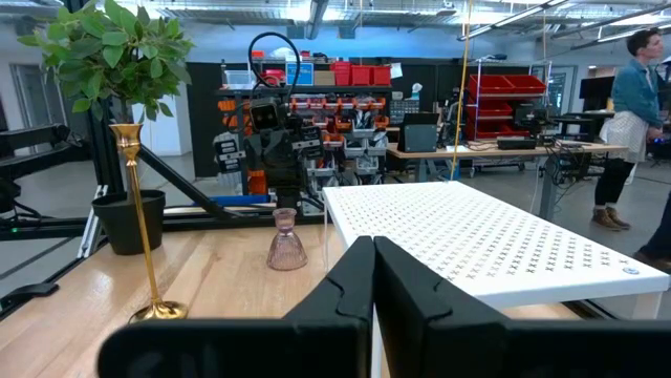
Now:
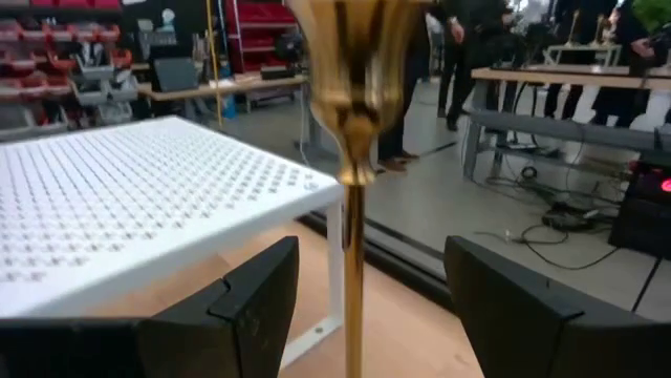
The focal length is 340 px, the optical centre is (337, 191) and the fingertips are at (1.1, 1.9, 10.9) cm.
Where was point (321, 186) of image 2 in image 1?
[643, 273]
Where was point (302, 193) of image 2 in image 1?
[621, 275]
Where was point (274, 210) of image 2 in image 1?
[598, 284]
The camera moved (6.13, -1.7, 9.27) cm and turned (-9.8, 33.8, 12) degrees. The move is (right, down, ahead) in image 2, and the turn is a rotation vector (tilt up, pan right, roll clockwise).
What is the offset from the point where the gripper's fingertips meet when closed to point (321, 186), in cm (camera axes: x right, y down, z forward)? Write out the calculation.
Match in image 1: (643, 273)
Lens distortion: small
With the camera's turn undone = (643, 273) rotated by (9.8, -33.8, -12) degrees = (387, 169)
Shift in x = 387 - 321 = 66 px
Pixels from centre = 387 - 337 = 50 px
Depth = (focal length * move right - pixels from centre * move ahead) / shift = (340 * 6.13 - 50 * 9.27) / 66 = (2084.2 - 463.5) / 66 = 1620.7 / 66 = 24.6 cm
Right of the camera = (x - centre x) * depth / focal length = (321 - 337) * 24.6 / 340 = -1.2 cm
Down from the camera = (y - centre y) * depth / focal length = (186 - 191) * 24.6 / 340 = -0.4 cm
Offset = (right, down, depth) - fingertips = (-1.2, -0.4, 24.6) - (1.1, 1.9, 10.9) = (-2.3, -2.3, 13.7) cm
Between the fingers? no
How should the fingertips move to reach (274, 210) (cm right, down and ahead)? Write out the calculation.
Match in image 1: (598, 284)
Lens distortion: small
With the camera's turn undone = (598, 284) rotated by (9.8, -33.8, -12) degrees = (362, 185)
Shift in x = 362 - 274 = 88 px
Pixels from centre = 362 - 337 = 25 px
Depth = (focal length * move right - pixels from centre * move ahead) / shift = (340 * 6.13 - 25 * 9.27) / 88 = (2084.2 - 231.75) / 88 = 1852.45 / 88 = 21.1 cm
Right of the camera = (x - centre x) * depth / focal length = (274 - 337) * 21.1 / 340 = -3.9 cm
Down from the camera = (y - centre y) * depth / focal length = (210 - 191) * 21.1 / 340 = 1.2 cm
Offset = (right, down, depth) - fingertips = (-3.9, 1.2, 21.1) - (1.1, 1.9, 10.9) = (-5.0, -0.7, 10.2) cm
Between the fingers? no
